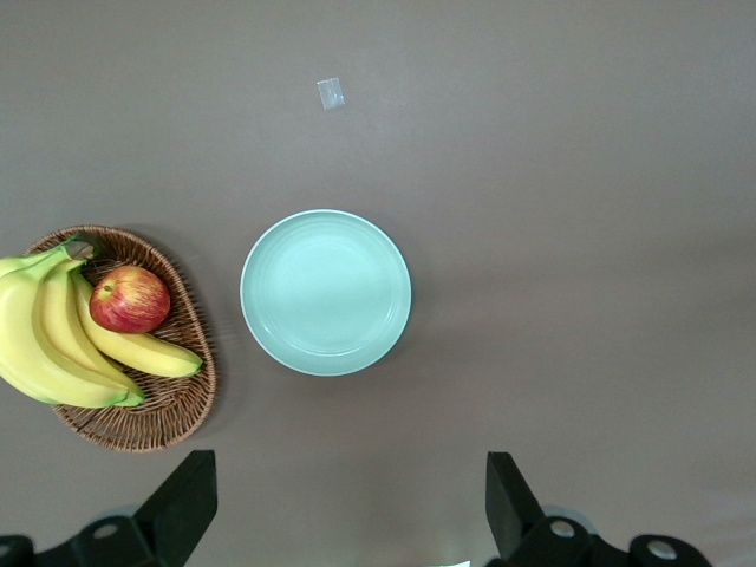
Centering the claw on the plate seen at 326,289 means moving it 2.2 inches to the left and 1.0 inches up.
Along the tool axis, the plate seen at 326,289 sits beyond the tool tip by 15.3 inches.
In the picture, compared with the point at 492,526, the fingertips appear higher.
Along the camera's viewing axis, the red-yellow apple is 18.8 inches out.
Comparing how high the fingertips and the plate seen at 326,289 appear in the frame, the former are lower.
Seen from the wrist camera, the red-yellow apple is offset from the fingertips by 10.0 inches to the left.
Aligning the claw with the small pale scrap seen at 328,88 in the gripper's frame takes 1.9 inches to the left and 10.0 inches up.
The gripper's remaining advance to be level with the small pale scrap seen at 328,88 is 14.4 inches.
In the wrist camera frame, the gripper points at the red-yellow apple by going up.
